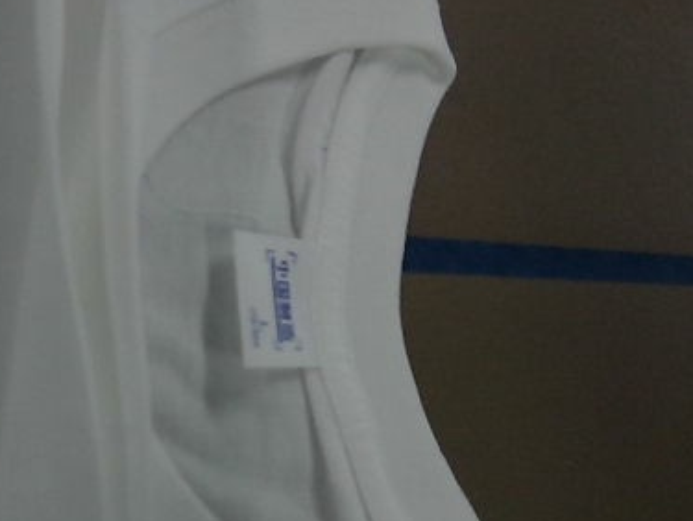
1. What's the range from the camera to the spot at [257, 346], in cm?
around 18.8 cm
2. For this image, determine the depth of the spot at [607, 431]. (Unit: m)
around 0.247 m
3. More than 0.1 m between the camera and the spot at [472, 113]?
yes
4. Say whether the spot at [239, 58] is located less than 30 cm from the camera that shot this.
yes
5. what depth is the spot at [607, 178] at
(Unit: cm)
around 27.5 cm
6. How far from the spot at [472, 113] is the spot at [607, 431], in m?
around 0.099 m
